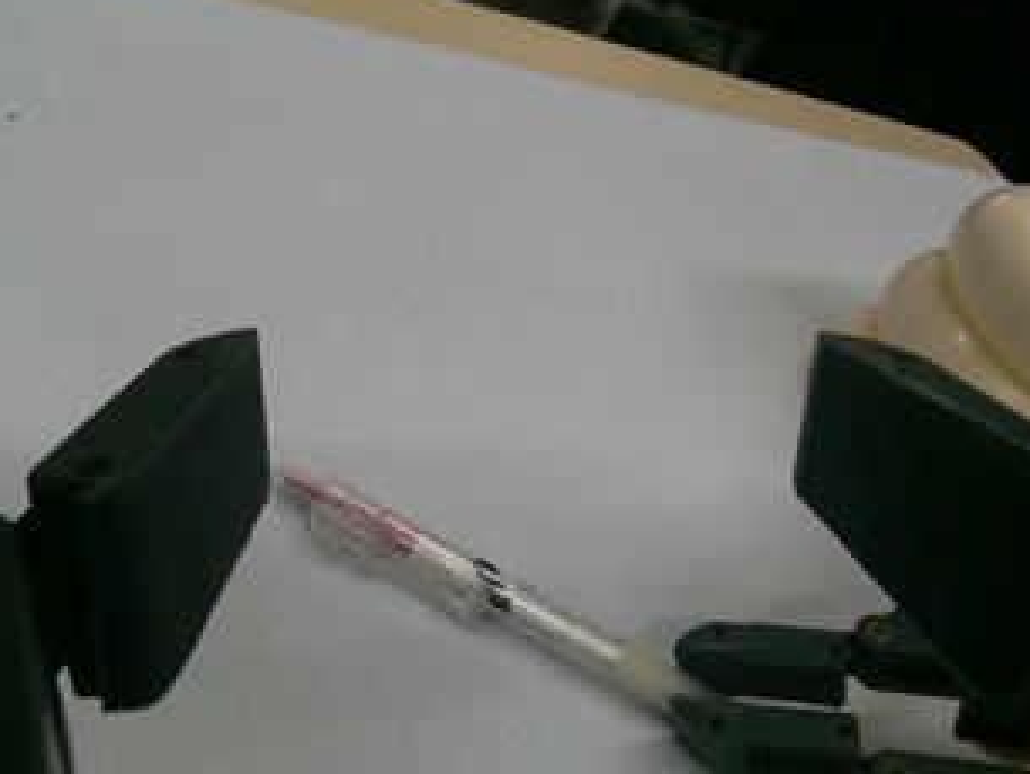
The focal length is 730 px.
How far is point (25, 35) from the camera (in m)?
0.246
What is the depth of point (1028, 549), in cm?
7.3
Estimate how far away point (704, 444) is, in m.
0.253
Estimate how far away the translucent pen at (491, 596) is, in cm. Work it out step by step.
Real size ≈ 1.4 cm
Edges: (476, 624), (502, 577)
Apparent size = √((502 - 476)² + (624 - 577)²) = 54 px
Distance from the camera = focal length × real size / apparent size = 730 × 1.4 / 54 = 18.9 cm
